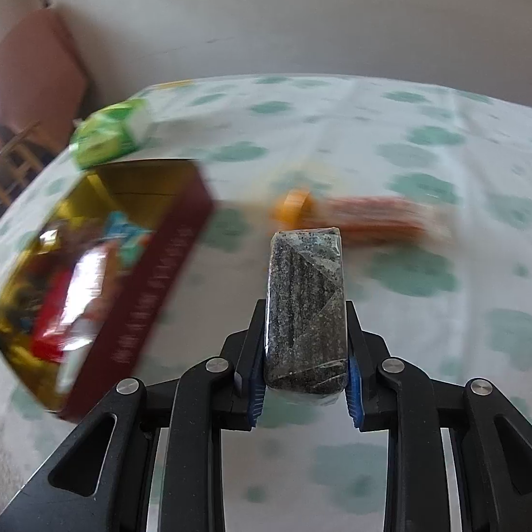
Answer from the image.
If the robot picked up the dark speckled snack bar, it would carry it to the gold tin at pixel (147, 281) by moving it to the left in the frame.
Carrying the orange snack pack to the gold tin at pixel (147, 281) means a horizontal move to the left in the frame.
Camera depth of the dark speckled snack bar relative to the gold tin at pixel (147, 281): closer.
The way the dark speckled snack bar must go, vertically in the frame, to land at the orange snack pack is up.
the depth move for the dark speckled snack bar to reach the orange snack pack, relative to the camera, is farther
